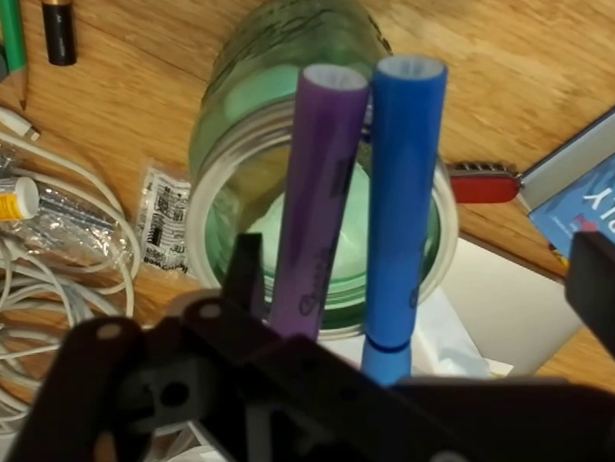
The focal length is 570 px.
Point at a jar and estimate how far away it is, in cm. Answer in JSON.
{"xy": [310, 27], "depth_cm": 21.6}
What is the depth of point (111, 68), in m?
0.316
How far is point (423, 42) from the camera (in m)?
0.313
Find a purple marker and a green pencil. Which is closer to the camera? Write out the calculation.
Purple marker: pixel (331, 95), depth ≈ 13.3 cm
Green pencil: pixel (18, 66), depth ≈ 30.9 cm
Comparison: 13.3 < 30.9
Closer to the camera: purple marker
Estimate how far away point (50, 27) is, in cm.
29.0
